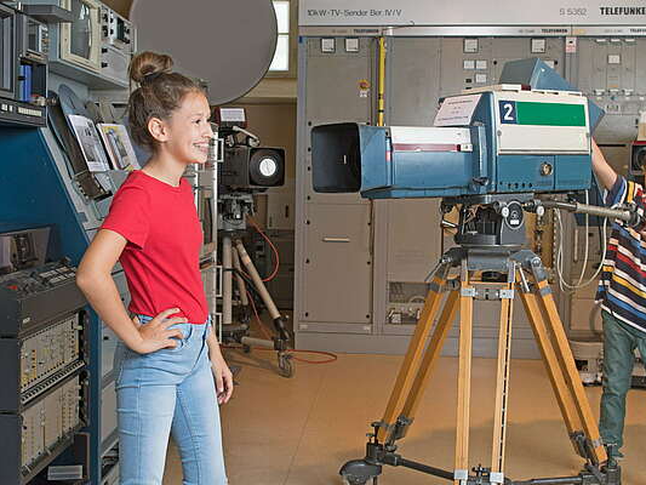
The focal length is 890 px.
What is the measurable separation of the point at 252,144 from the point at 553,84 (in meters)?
2.90

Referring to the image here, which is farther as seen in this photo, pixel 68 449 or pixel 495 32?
pixel 495 32

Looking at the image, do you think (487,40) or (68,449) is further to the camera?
(487,40)

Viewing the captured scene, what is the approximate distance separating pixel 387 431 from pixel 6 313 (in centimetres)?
141

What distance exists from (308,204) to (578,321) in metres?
1.98

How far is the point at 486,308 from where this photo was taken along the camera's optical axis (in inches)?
237

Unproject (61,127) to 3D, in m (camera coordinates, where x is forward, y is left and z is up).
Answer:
(3.08, 0.90, 0.39)

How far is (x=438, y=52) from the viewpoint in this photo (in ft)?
19.7

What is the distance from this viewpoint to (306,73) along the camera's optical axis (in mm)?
6095

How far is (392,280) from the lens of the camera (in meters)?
6.10

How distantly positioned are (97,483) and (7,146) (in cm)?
113

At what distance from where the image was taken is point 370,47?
238 inches

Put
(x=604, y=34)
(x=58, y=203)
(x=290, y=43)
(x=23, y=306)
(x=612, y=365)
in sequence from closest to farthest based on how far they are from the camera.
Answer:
(x=23, y=306), (x=58, y=203), (x=612, y=365), (x=604, y=34), (x=290, y=43)

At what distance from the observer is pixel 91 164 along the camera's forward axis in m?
3.08

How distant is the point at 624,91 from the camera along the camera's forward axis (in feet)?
19.4

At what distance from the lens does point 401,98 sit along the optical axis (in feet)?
19.8

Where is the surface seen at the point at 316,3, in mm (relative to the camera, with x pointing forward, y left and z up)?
(6038, 41, 1617)

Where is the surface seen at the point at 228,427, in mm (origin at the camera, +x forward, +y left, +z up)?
(4232, 446, -873)

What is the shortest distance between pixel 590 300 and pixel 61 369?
4022 mm

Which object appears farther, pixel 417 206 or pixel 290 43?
pixel 290 43

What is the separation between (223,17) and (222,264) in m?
1.48

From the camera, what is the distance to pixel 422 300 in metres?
6.09

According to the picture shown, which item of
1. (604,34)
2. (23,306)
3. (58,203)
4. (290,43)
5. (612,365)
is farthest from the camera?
(290,43)
